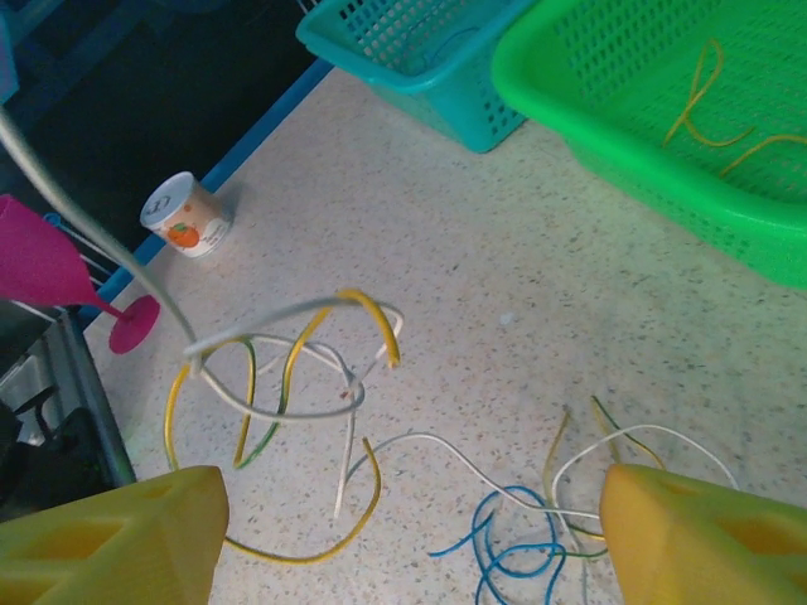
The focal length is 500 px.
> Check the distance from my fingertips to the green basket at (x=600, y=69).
Roughly 35.2 centimetres
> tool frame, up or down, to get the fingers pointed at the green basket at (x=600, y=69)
Up
